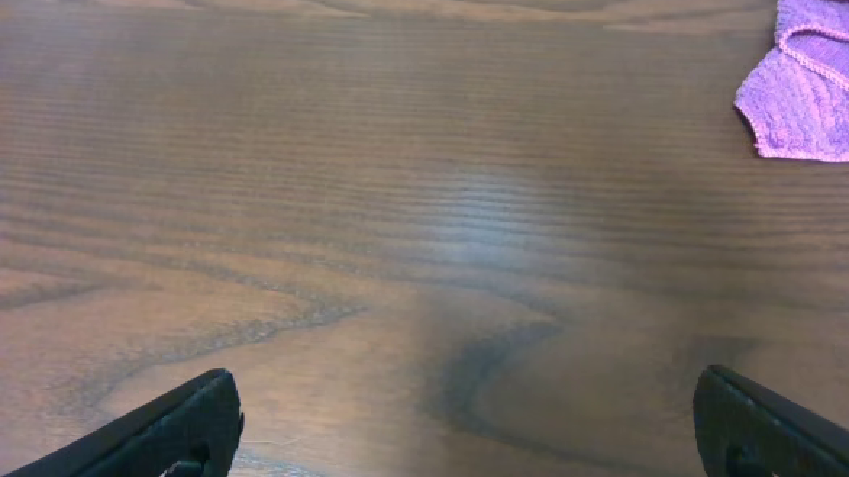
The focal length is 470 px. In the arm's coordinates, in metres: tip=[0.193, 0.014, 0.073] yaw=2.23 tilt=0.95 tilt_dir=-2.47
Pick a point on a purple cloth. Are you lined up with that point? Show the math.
Purple cloth: at (832, 96)
Spot straight below the gripper: (463, 446)
Offset right in the picture ≈ 0.188 m
Offset up in the picture ≈ 0.161 m
Picture right, in the arm's axes = (cos(yaw), sin(yaw)) = (cos(2.23), sin(2.23)) = (-0.612, 0.790)
Picture up, in the arm's axes = (-sin(yaw), cos(yaw)) = (-0.790, -0.612)
Move = offset right × picture right + offset up × picture up = 0.188 × (-0.612, 0.790) + 0.161 × (-0.790, -0.612) = (-0.242, 0.050) m
Goal = tip + move = (0.193, 0.014) + (-0.242, 0.050) = (-0.049, 0.064) m
Length of the move = √((-0.242)² + 0.050²) = 0.247 m
Lined up (within 0.02 m)? 0.247 ≥ 0.02, so no
